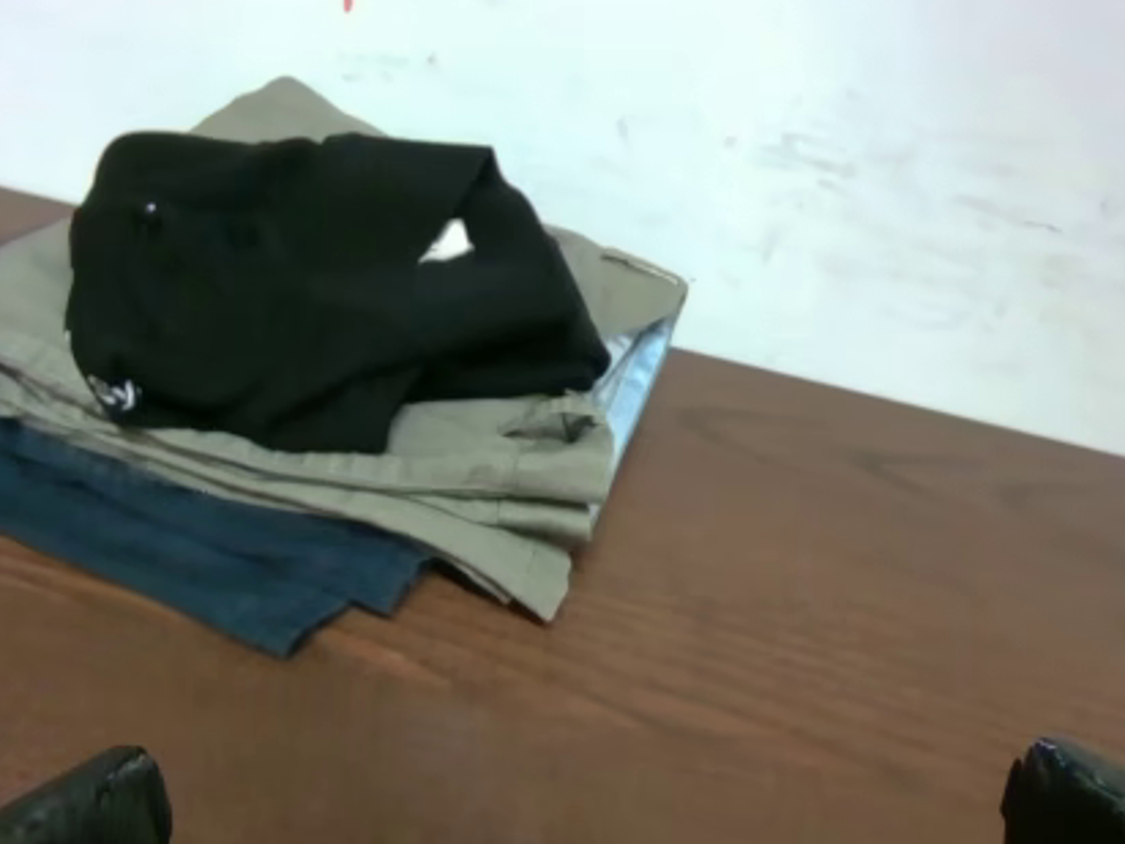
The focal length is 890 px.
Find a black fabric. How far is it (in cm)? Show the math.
Pixel: (266, 320)
Endpoints: (72, 293), (577, 293)
Size in the image = 577 - 72 = 505 px
Physical size ~ 20.1 cm
Distance = focal length * physical size / size in the image = 890 * 20.1 / 505 = 35.4 cm
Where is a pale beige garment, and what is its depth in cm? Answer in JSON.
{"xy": [484, 484], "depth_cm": 33.6}
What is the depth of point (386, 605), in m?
0.334
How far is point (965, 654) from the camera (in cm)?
40.0
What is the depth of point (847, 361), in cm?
59.9
